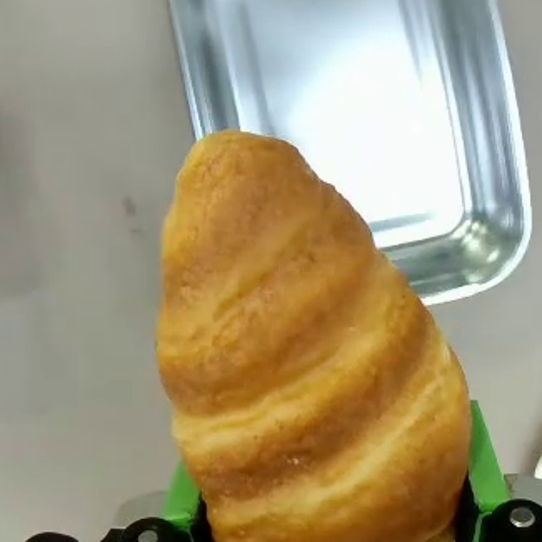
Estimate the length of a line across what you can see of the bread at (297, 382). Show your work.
Real size ≈ 5.4 cm
Edges: (174, 411), (447, 348)
Size in the image = √((447 − 174)² + (411 − 348)²) = 280 px
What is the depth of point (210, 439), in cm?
10.6
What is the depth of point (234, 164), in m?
0.103
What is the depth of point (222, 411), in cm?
10.5
